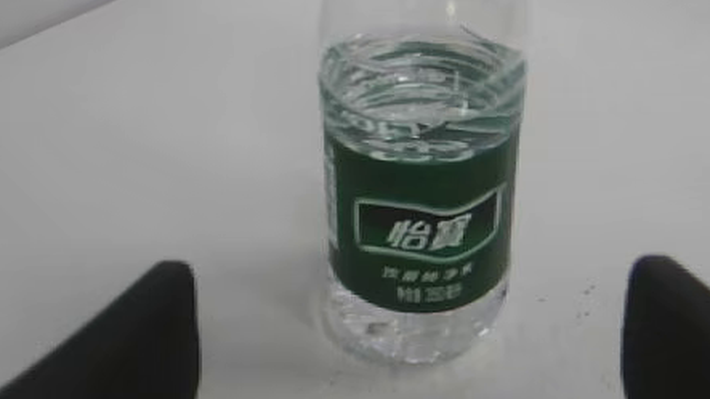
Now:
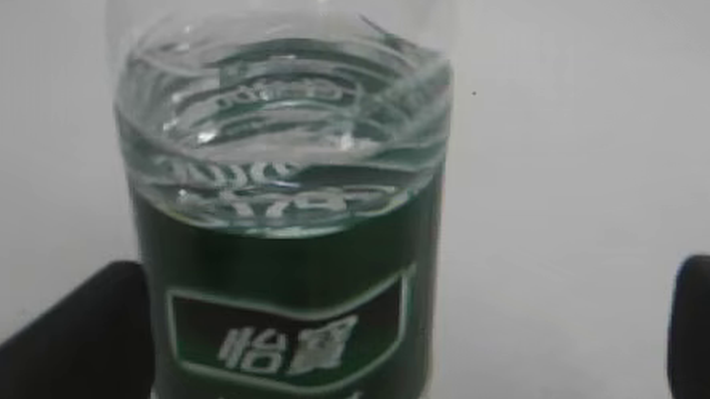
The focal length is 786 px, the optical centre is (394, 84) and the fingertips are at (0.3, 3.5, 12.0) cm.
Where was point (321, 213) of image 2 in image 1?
[446, 149]
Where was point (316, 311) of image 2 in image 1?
[448, 210]
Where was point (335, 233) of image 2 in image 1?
[460, 161]
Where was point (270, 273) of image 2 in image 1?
[420, 186]
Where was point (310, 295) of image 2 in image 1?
[444, 199]
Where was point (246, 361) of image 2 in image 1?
[404, 242]
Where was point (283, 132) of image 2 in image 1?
[422, 102]
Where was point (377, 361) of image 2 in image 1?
[482, 243]
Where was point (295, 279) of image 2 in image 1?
[435, 189]
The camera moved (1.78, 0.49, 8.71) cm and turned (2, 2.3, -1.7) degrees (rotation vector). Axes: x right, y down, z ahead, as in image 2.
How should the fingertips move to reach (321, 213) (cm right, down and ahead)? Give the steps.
Match in image 1: (446, 149)
Lens distortion: small
Without the rotation = (446, 149) rotated by (-2, -2.3, 1.7) degrees = (412, 178)
Shift in x = 412 − 321 = 91 px
Pixels from centre = 412 − 394 = 18 px
Depth = (focal length × move right − pixels from centre × move ahead) / shift = (786 × 1.78 − 18 × 8.71) / 91 = (1399.08 − 156.78) / 91 = 1242.3 / 91 = 13.7 cm
Right of the camera = (x − centre x) × depth / focal length = (321 − 394) × 13.7 / 786 = -1.3 cm
Down from the camera = (y − centre y) × depth / focal length = (213 − 84) × 13.7 / 786 = 2.2 cm
From the fingertips = (right, down, depth) − fingertips = (-1.3, 2.2, 13.7) − (0.3, 3.5, 12.0) = (-1.6, -1.3, 1.7) cm
Would the fingertips close on that exact spot? no
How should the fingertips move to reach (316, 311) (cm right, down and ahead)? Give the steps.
Match in image 1: (448, 210)
Lens distortion: small
Without the rotation = (448, 210) rotated by (-2, -2.3, 1.7) degrees = (412, 239)
Shift in x = 412 − 316 = 96 px
Pixels from centre = 412 − 394 = 18 px
Depth = (focal length × move right − pixels from centre × move ahead) / shift = (786 × 1.78 − 18 × 8.71) / 96 = (1399.08 − 156.78) / 96 = 1242.3 / 96 = 12.9 cm
Right of the camera = (x − centre x) × depth / focal length = (316 − 394) × 12.9 / 786 = -1.3 cm
Down from the camera = (y − centre y) × depth / focal length = (311 − 84) × 12.9 / 786 = 3.7 cm
From the fingertips = (right, down, depth) − fingertips = (-1.3, 3.7, 12.9) − (0.3, 3.5, 12.0) = (-1.6, 0.2, 0.9) cm
Would the fingertips close on that exact spot? maybe
